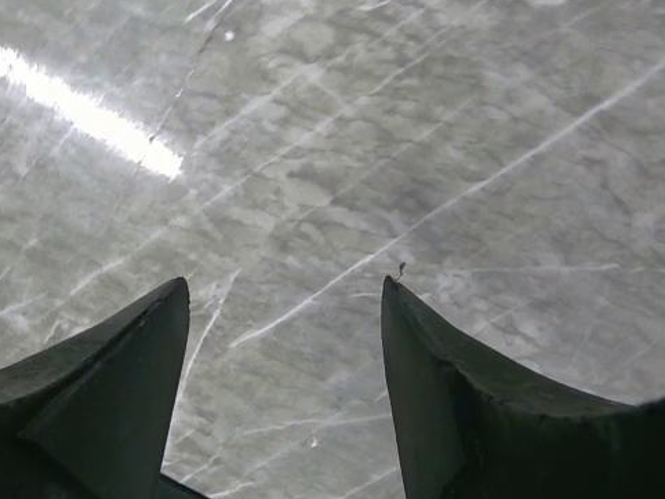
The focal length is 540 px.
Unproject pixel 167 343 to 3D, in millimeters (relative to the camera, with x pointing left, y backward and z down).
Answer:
(39, -126, 22)

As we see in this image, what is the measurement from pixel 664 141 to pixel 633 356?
127mm

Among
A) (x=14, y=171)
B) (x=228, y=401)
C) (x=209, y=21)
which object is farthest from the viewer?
(x=228, y=401)

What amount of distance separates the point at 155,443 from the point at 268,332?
20.3 cm

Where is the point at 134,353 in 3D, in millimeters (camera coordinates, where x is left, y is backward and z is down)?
(38, -102, 20)

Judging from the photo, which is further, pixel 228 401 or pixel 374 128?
pixel 228 401

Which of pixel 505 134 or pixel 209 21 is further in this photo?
pixel 505 134

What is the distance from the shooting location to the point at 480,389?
7.7cm

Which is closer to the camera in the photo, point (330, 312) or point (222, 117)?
point (222, 117)

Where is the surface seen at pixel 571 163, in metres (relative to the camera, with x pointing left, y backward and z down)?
(-0.128, -0.294, -0.046)

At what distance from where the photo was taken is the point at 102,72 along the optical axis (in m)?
0.270

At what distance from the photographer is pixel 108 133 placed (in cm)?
28.0

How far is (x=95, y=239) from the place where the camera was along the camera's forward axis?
0.298 metres

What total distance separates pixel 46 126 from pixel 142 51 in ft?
0.219

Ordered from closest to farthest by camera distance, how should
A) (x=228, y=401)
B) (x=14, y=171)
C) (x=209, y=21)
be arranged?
(x=209, y=21) < (x=14, y=171) < (x=228, y=401)

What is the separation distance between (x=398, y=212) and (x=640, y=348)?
0.554 feet

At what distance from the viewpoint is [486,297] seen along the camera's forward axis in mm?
317

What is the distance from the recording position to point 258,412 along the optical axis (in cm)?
33.7

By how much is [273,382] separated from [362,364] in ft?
0.179

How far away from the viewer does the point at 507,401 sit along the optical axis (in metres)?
0.070

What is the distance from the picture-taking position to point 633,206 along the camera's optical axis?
0.303 metres

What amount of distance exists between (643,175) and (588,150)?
34mm

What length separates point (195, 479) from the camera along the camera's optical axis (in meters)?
0.351
